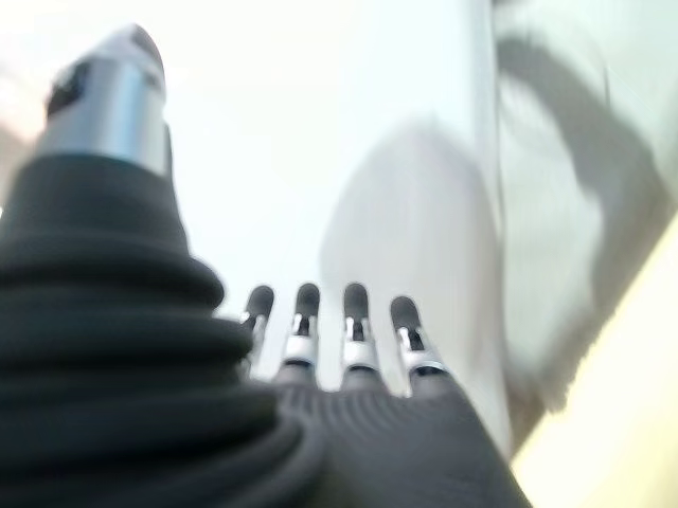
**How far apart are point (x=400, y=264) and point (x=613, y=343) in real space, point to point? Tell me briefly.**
My estimate is 27.1 centimetres.

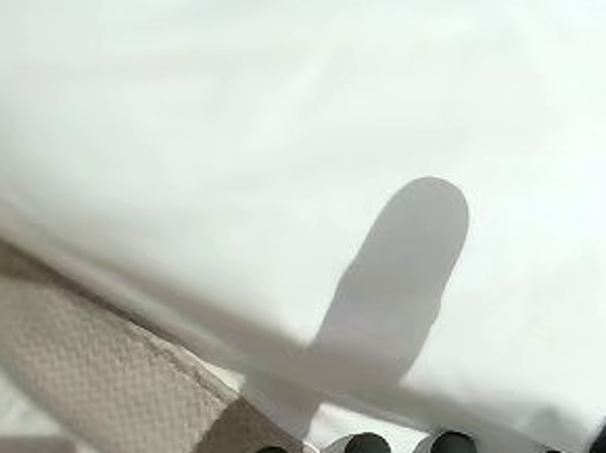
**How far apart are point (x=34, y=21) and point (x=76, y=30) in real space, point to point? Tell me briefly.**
My estimate is 0.8 centimetres.

